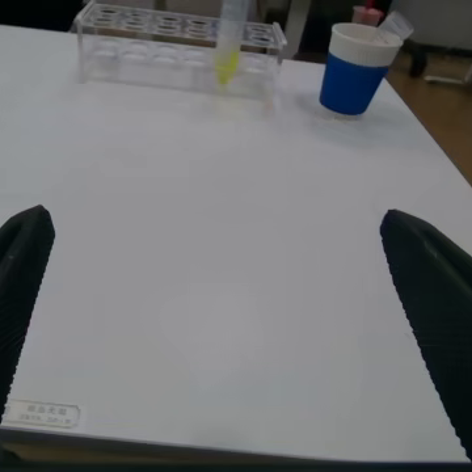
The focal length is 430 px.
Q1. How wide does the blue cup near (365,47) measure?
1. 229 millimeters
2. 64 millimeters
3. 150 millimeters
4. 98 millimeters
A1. 2.

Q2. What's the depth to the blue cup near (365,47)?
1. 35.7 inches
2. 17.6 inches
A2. 2.

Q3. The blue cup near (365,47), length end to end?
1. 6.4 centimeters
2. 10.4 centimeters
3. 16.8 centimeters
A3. 2.

